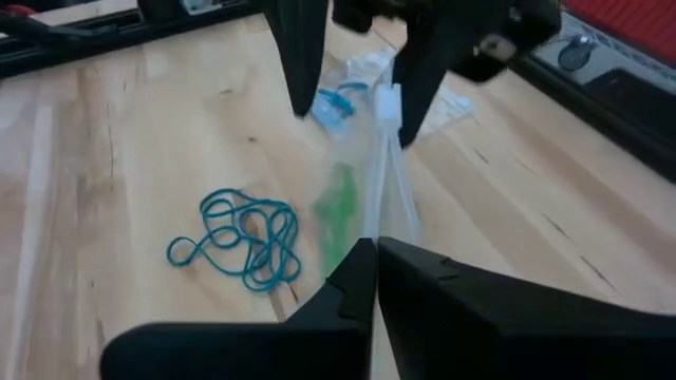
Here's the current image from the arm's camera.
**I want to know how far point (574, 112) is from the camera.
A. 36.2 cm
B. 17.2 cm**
A

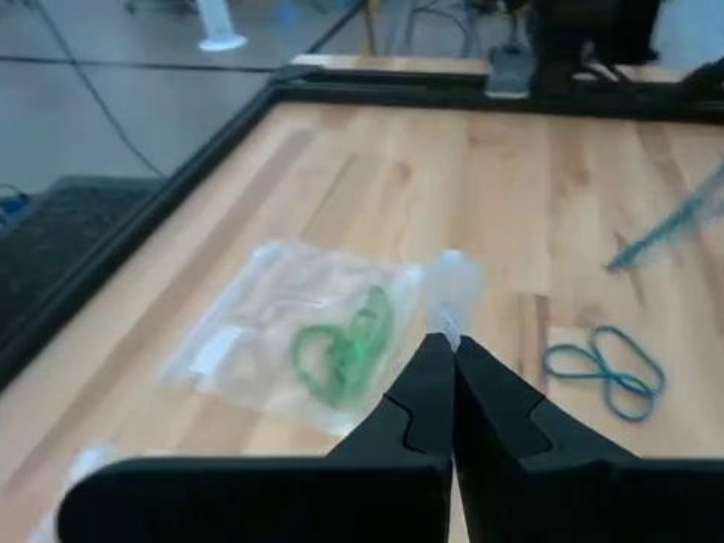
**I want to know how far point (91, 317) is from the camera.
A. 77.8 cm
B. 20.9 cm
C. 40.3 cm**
C

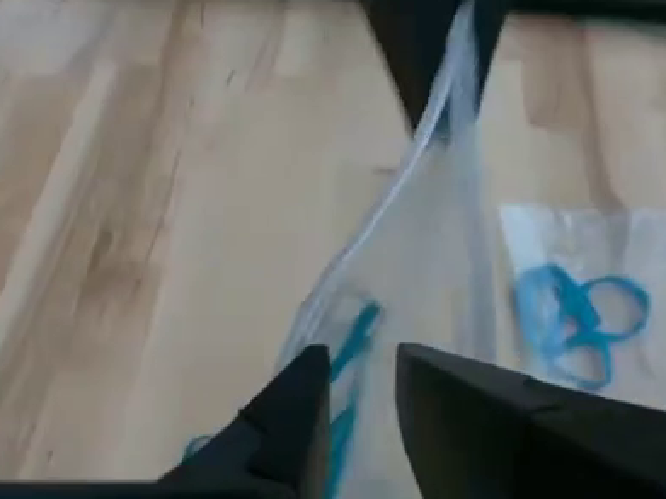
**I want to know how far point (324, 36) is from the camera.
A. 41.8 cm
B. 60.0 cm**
A

